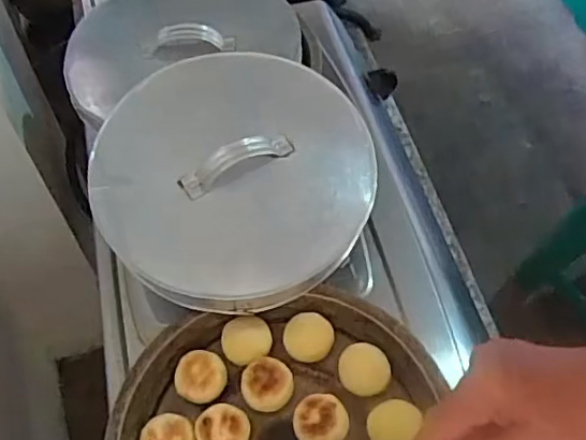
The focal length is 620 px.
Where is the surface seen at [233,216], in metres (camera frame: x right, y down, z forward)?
(-0.052, -0.003, 0.537)

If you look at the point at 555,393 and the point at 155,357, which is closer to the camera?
the point at 555,393

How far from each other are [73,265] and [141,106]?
17.83 inches

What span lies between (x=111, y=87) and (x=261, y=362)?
0.328m

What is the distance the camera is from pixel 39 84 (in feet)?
2.944

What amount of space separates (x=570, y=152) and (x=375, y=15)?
1.963ft

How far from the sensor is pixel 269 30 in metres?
0.682

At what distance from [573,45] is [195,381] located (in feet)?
4.570

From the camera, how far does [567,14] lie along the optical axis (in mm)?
1592

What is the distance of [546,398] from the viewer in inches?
13.28

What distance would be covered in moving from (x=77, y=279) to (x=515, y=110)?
1018 mm

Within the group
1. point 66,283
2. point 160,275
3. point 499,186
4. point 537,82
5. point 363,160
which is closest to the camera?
point 160,275

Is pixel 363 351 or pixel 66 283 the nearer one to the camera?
pixel 363 351

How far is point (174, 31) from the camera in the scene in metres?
0.657

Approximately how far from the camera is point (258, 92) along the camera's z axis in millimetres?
596

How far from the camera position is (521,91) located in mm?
1452

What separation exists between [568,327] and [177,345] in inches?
34.38

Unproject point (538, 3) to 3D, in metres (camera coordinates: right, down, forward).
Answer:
(0.630, -0.557, 1.622)

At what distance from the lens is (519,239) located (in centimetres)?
126.6

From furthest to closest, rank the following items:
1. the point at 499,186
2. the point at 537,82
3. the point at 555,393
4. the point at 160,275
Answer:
the point at 537,82 > the point at 499,186 > the point at 160,275 > the point at 555,393

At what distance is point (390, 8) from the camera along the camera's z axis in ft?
5.306

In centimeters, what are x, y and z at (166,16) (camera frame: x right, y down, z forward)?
(-13.9, -22.4, 68.0)

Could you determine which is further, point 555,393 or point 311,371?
point 311,371
